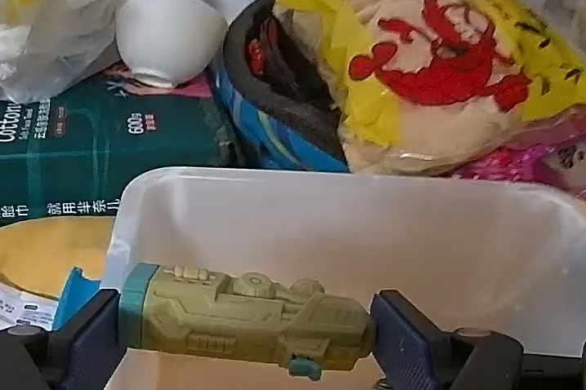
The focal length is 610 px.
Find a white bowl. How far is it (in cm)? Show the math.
Position in the image: (167, 28)
Endpoints: (116, 16), (210, 60)
Size in the image = sqrt((210 - 116)**2 + (60 - 16)**2) = 104 px
Actual size ~ 9.1 cm
Depth = focal length * actual size / size in the image = 610 * 9.1 / 104 = 53.4 cm
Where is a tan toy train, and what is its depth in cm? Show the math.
Position in the image: (241, 316)
Endpoints: (121, 297), (371, 340)
Size in the image = sqrt((371 - 121)**2 + (340 - 297)**2) = 254 px
Actual size ~ 5.9 cm
Depth = focal length * actual size / size in the image = 610 * 5.9 / 254 = 14.2 cm
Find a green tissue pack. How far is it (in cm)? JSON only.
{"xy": [69, 149], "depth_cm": 45.3}
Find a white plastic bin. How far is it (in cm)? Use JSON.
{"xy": [412, 189], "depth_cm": 34.4}
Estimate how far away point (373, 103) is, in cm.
41.5
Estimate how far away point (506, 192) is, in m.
0.347
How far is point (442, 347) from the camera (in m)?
0.103
